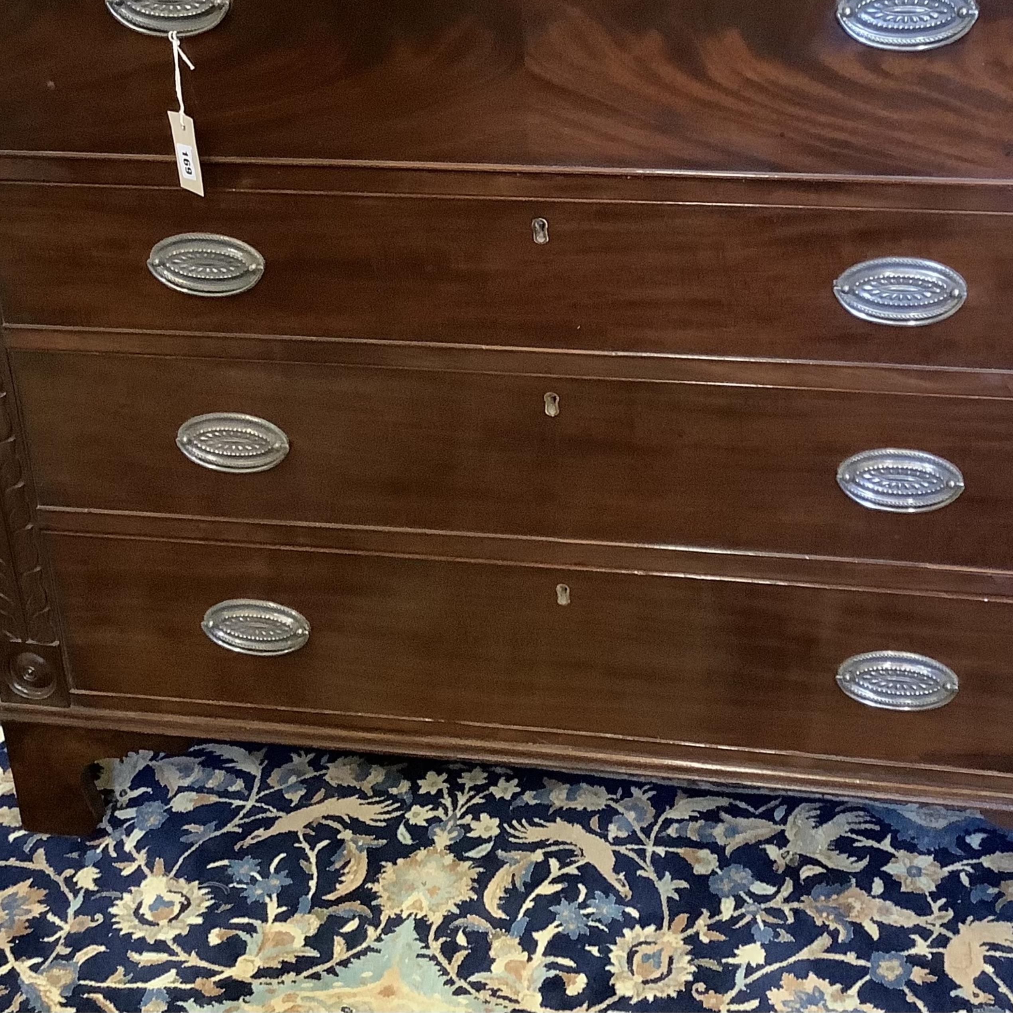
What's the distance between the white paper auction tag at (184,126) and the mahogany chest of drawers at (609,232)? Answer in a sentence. A straight line from the white paper auction tag at (184,126) to the mahogany chest of drawers at (609,232) would be 1.2 feet long.
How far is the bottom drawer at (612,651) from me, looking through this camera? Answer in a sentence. The range from the camera to the bottom drawer at (612,651) is 7.2 feet.
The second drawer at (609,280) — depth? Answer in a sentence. The camera sees the second drawer at (609,280) at a depth of 6.6 feet.
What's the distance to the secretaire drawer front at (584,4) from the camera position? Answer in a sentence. Along the camera's viewing axis, the secretaire drawer front at (584,4) is 6.3 feet out.
